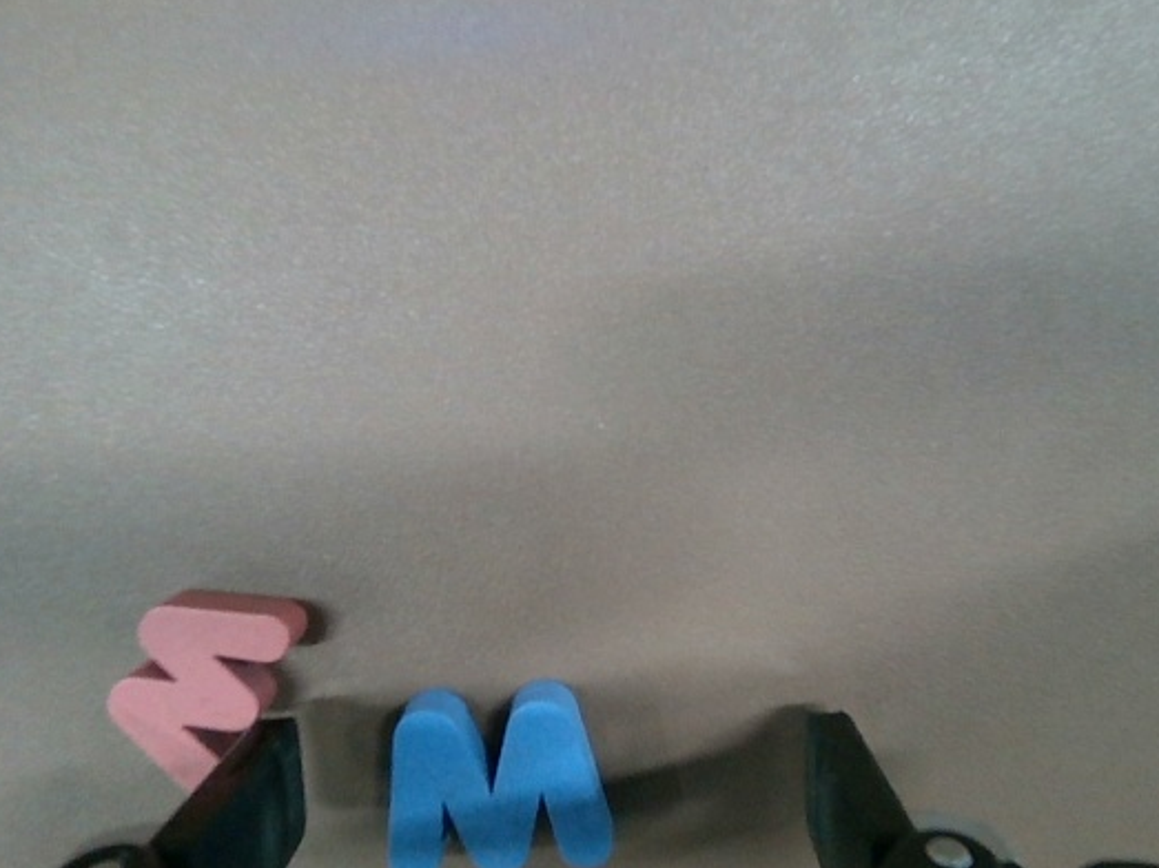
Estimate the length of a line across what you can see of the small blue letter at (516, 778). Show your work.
Physical size ≈ 3.5 cm
Opposite edges: (391, 787), (597, 773)
Apparent size = sqrt((597 - 391)^2 + (787 - 773)^2) = 206 px
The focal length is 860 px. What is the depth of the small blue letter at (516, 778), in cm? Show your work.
Depth = focal length * physical size / apparent size = 860 * 3.5 / 206 = 14.6 cm
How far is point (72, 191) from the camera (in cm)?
14.1
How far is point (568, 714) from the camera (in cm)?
14.4
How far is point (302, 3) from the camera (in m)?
0.137
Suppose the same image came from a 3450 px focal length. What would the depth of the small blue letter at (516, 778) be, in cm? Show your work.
Depth = focal length * physical size / apparent size = 3450 * 3.5 / 206 = 58.6 cm
